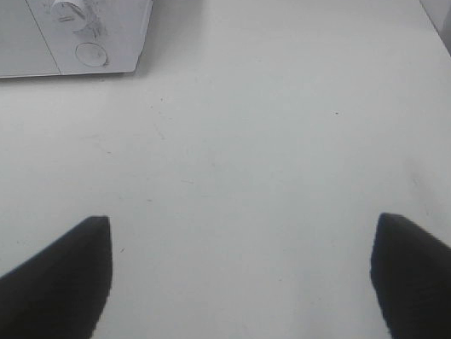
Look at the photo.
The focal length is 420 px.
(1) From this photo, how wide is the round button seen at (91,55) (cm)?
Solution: roughly 3.6cm
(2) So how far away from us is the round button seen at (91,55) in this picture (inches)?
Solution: About 19.9in from the camera.
